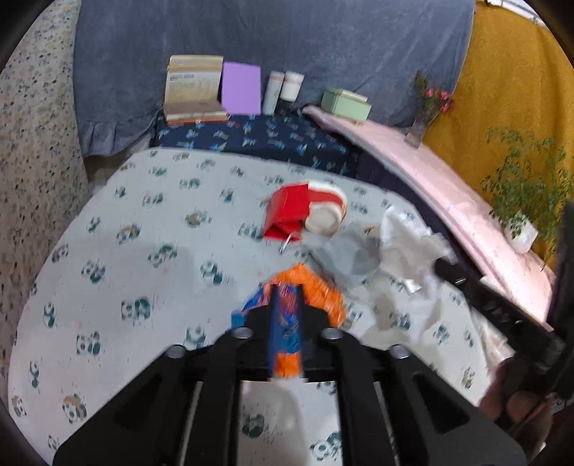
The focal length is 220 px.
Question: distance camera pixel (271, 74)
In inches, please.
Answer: About 28.7 in.

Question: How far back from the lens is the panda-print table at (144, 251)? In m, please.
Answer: About 0.224 m.

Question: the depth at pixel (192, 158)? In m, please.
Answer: About 0.397 m.

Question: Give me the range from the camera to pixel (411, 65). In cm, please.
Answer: About 77.4 cm.

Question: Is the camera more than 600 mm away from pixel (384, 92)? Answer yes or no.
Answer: Yes.

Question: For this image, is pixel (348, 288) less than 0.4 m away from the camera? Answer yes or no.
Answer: Yes.

